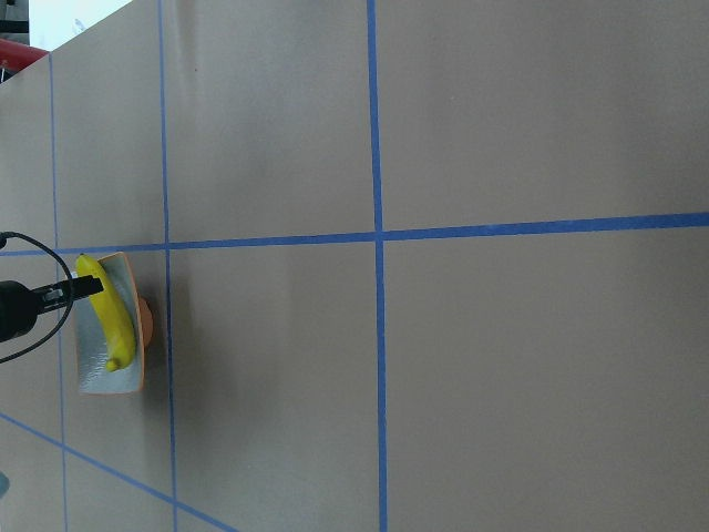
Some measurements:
Distance to the point at x=444, y=402 exceeds distance to the point at x=651, y=319 by how much? (in metres) -> about 0.112 m
Are the camera and the point at x=470, y=289 separated by more than 0.4 m? -> yes
From this vantage point, how far off is the point at x=414, y=204? (in metres) -> about 0.511 m
From where this photo was taken, how far away is the point at x=671, y=463? (in metres) -> about 0.381 m
Okay, the point at x=228, y=82 versus the point at x=633, y=513: which one's closer to the camera? -> the point at x=633, y=513
Between the point at x=228, y=82 and the point at x=651, y=319, what's the distance? (in metres) -> about 0.570 m
